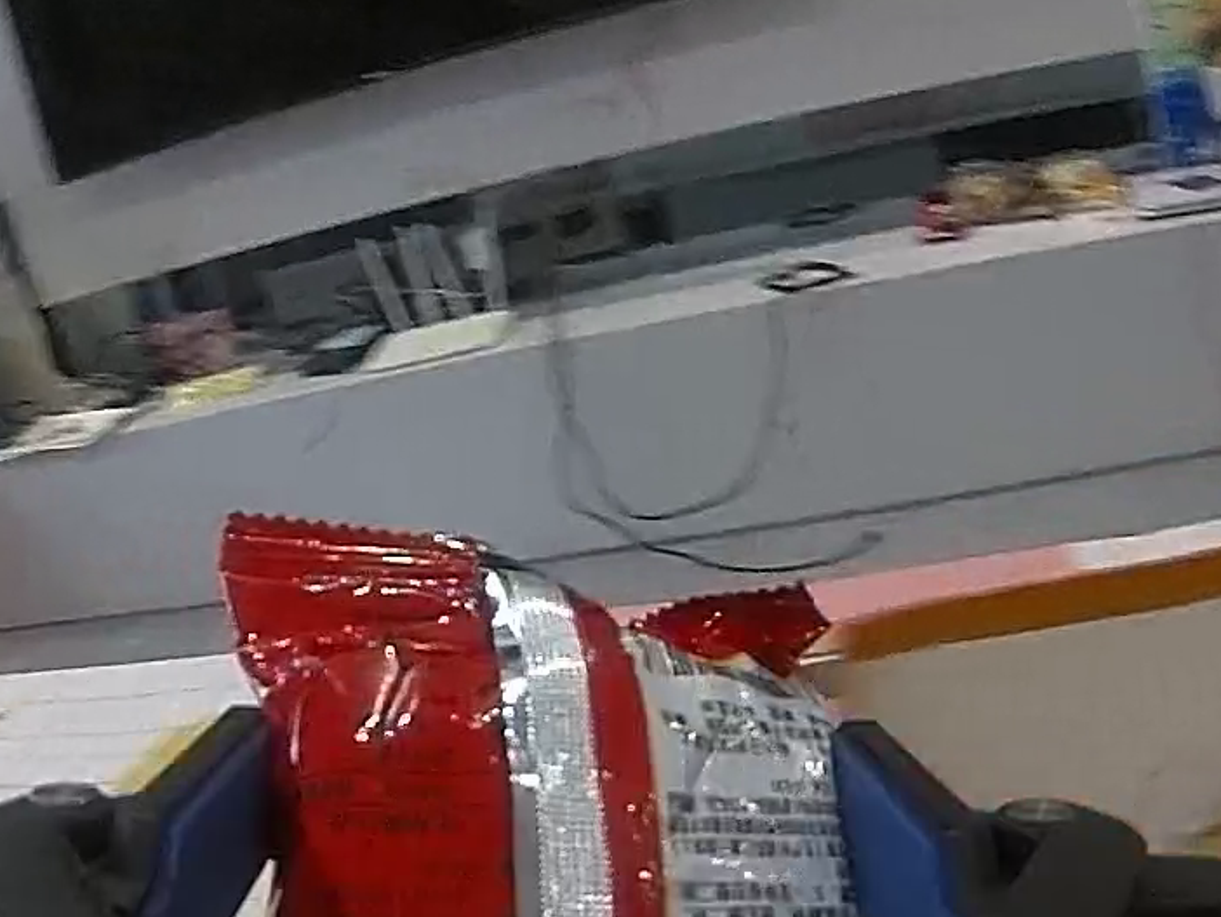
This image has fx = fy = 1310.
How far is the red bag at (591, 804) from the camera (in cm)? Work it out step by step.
Physical span: about 5.2 cm
Opposite edges: (278, 817), (831, 795)
Span in the image = sqrt((831 - 278)^2 + (817 - 795)^2) = 553 px
Depth = focal length * physical span / span in the image = 1310 * 5.2 / 553 = 12.3 cm
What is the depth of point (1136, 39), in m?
1.56
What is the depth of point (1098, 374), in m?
1.47
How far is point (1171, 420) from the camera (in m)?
1.47
